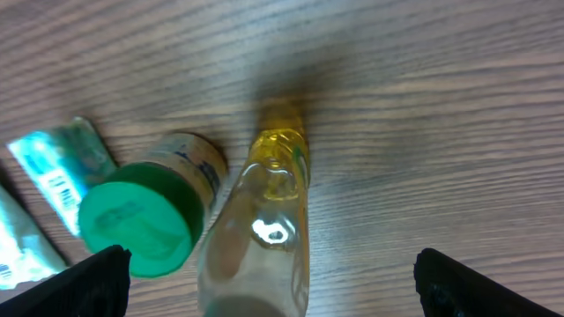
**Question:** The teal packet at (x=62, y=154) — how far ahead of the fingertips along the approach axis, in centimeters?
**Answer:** Something like 9.8cm.

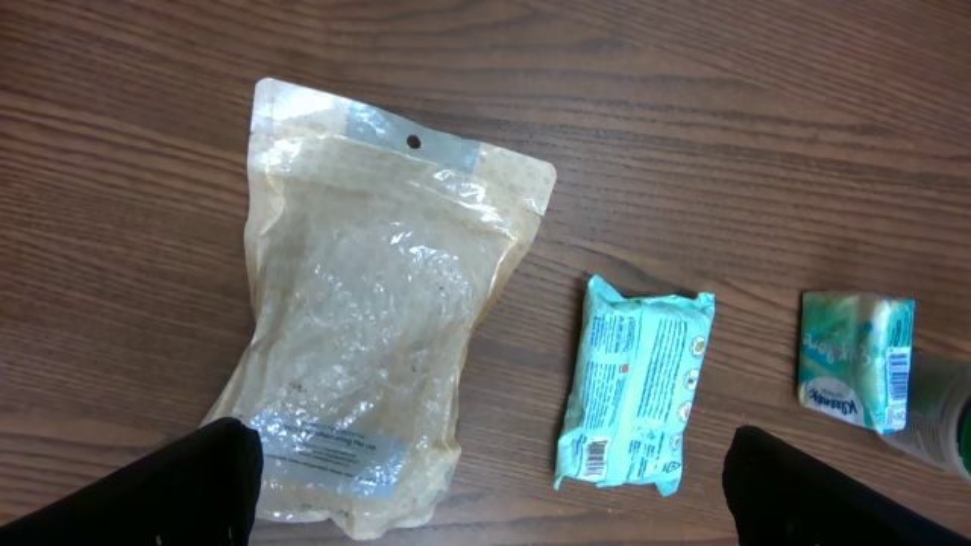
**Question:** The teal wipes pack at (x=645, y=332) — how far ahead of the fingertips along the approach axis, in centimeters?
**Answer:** Something like 16.2cm.

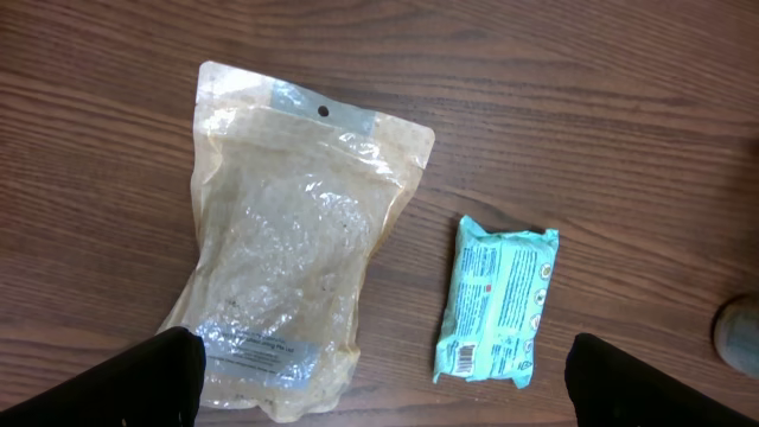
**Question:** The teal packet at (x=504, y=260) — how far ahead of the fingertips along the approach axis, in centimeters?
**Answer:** Something like 16.2cm.

